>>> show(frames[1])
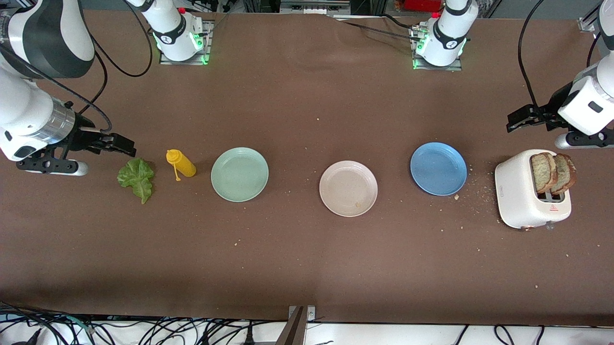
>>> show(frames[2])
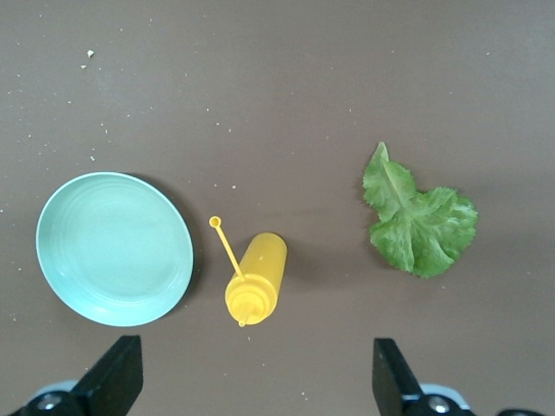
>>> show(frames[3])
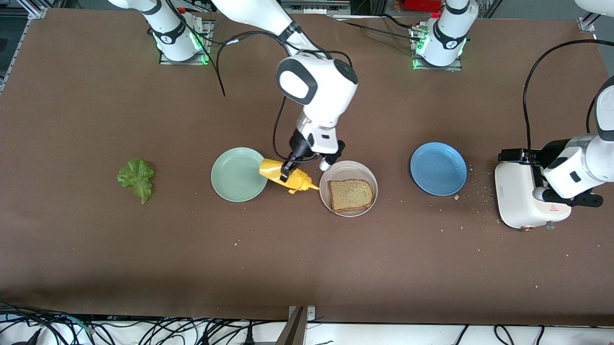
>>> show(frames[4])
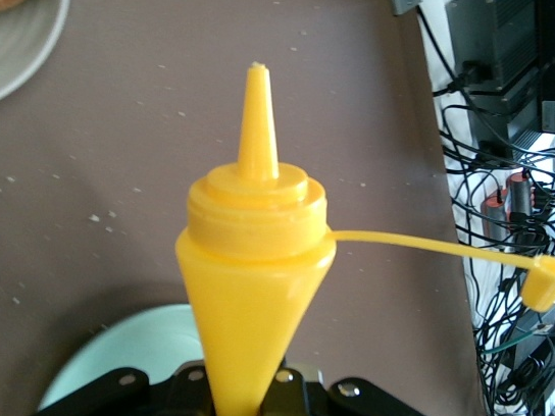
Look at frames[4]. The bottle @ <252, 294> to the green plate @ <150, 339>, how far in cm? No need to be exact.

28 cm

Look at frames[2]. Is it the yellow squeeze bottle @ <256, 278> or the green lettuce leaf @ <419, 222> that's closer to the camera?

The yellow squeeze bottle

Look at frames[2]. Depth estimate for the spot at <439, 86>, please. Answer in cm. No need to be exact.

43 cm

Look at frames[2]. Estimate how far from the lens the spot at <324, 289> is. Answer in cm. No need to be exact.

50 cm

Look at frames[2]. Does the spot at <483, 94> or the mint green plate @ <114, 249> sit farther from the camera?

The mint green plate @ <114, 249>

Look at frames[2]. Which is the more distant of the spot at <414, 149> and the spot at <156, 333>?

The spot at <156, 333>

